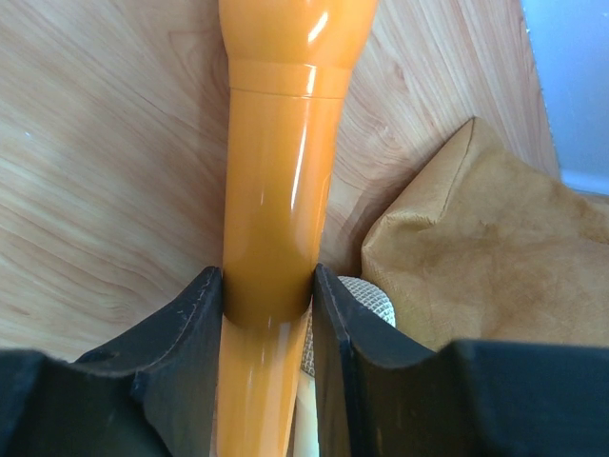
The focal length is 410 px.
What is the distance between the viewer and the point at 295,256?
12.5cm

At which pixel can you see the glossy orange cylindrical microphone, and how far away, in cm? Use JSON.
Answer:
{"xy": [284, 143], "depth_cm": 11.0}

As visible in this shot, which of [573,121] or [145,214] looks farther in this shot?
[573,121]

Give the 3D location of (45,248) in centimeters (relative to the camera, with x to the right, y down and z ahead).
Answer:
(-7.4, 0.6, 11.0)

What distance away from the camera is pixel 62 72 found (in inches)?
3.95

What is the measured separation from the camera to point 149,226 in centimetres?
13.1

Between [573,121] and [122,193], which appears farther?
[573,121]

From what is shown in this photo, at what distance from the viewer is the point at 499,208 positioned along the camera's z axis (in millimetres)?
244

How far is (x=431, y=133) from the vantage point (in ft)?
0.76

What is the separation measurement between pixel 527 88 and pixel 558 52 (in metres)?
0.04

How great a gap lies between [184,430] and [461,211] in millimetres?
197

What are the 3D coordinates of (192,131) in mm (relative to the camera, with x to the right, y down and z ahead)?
(-37, -32, 131)

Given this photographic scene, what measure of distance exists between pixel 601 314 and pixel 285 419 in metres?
0.13

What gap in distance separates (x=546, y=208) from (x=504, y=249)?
0.06 metres

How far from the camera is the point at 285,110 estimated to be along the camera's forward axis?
10.6 cm

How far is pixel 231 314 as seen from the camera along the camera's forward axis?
13.2 cm

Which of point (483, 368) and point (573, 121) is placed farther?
point (573, 121)

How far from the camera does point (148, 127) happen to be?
0.396 feet
